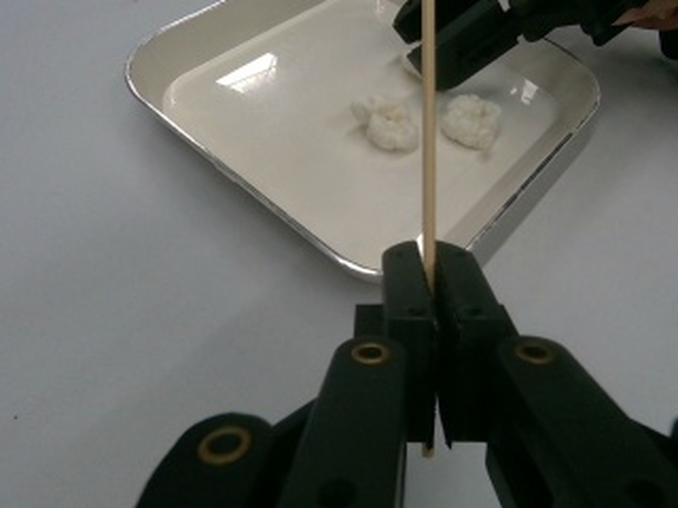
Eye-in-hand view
At what distance from the camera does point (354, 166) appear?
Options: 0.335 m | 0.177 m | 0.635 m
0.177 m
How far from the camera would you say point (352, 369) is?
Options: 0.064 m | 0.031 m
0.064 m
Looking at this photo, what's the depth of point (473, 22)?
Options: 0.055 m | 0.097 m | 0.170 m | 0.298 m
0.170 m
distance from camera to point (511, 236)?
Options: 0.105 m | 0.067 m | 0.165 m | 0.043 m
0.165 m
What distance separates point (280, 405) from the camera?
Options: 0.131 m | 0.065 m | 0.092 m
0.131 m
Which is the closer of the two, point (562, 445) or point (454, 221)?
Options: point (562, 445) | point (454, 221)
point (562, 445)
Calculate the distance from point (473, 22) to point (562, 445).
Options: 0.166 m | 0.103 m | 0.064 m | 0.039 m
0.166 m
